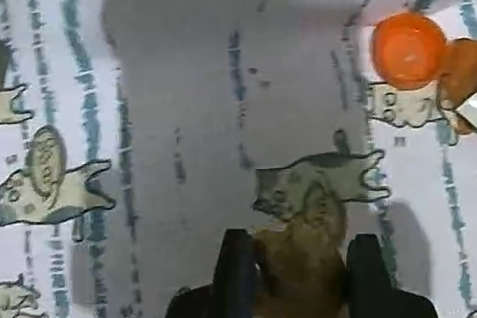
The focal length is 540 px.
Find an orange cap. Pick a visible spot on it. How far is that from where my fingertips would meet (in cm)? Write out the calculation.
Where the fingertips would meet: at (293, 249), depth ≈ 13.1 cm
Orange cap: at (407, 43), depth ≈ 21.5 cm
Ahead = object depth - fingertip depth = 21.5 - 13.1 = 8.4 cm
Right of the fingertips ≈ 4.6 cm
Down from the fingertips ≈ -6.1 cm
Distance = √(ahead² + right² + down²) = √(8.4² + 4.6² + (-6.1)²) = 11.4 cm
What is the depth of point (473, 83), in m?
0.21
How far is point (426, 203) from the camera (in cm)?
20.8
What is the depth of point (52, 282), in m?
0.18
